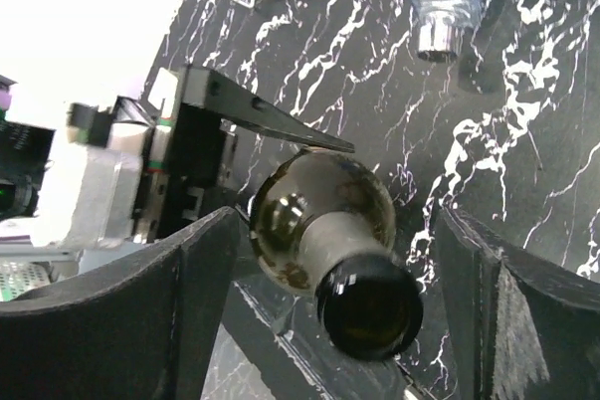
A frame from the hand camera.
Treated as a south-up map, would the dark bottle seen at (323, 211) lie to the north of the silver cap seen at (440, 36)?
Yes.

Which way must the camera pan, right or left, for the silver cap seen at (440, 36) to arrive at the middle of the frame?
Right.

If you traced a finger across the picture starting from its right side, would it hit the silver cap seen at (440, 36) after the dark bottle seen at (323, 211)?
No.

